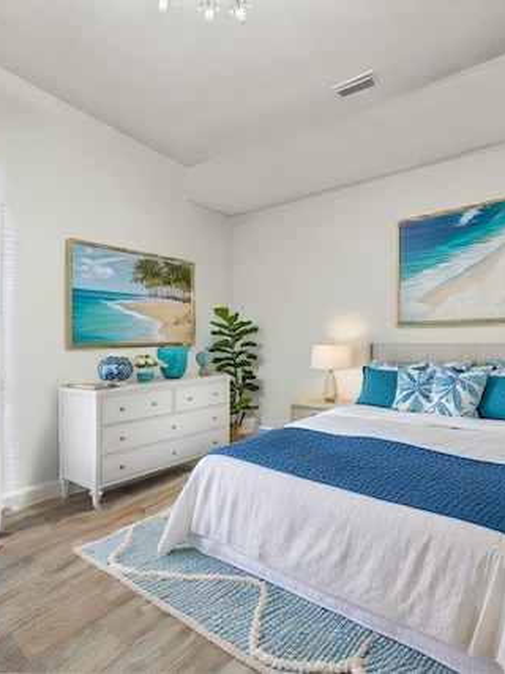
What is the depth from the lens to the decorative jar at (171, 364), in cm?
356.8
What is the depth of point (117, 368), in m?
3.078
